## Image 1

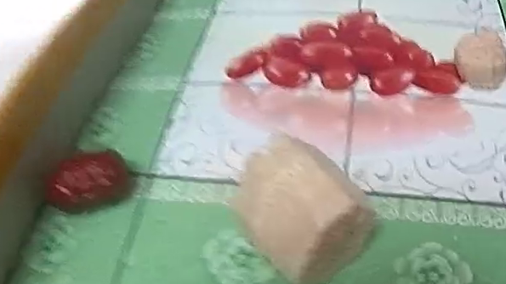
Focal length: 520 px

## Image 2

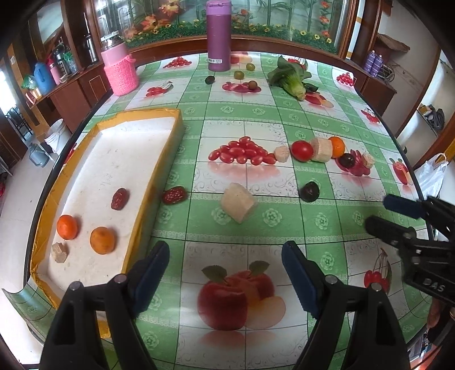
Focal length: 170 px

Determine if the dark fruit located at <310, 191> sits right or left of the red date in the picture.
right

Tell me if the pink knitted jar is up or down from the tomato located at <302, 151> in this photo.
up

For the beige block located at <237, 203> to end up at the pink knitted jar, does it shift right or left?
left

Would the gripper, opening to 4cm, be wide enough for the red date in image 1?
yes

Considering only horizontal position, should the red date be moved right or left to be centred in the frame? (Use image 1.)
right

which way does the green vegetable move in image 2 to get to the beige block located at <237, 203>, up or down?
down

